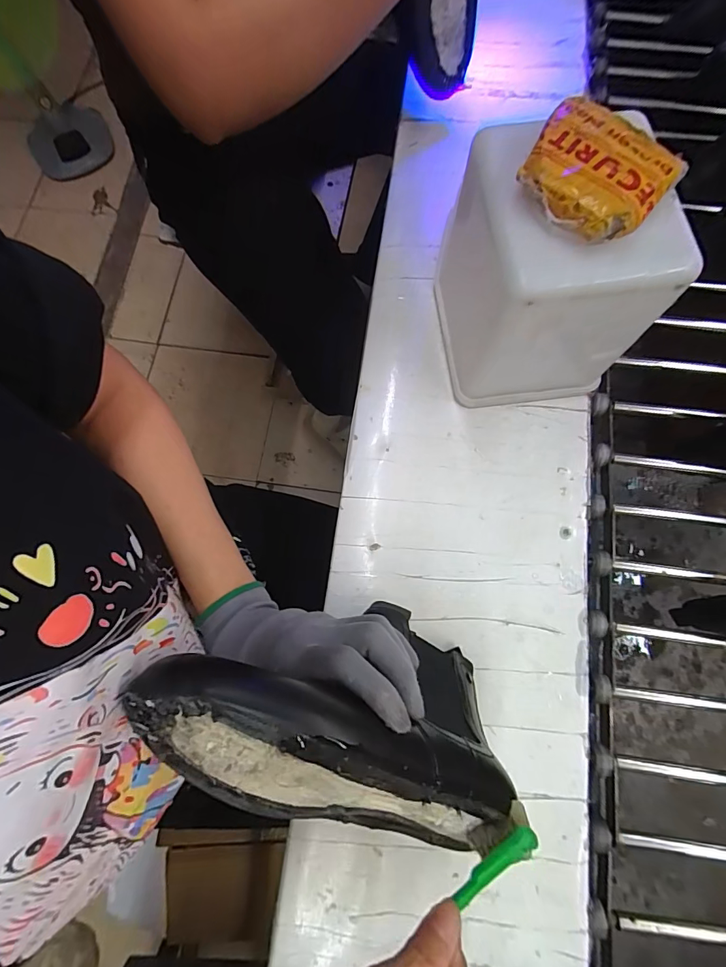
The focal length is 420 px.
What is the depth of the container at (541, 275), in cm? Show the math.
Edges: (538, 121), (538, 402)
Real span ≈ 23.7 cm
Span in the image = 402 - 121 = 281 px
Depth = focal length × real span / span in the image = 420 × 23.7 / 281 = 35.4 cm
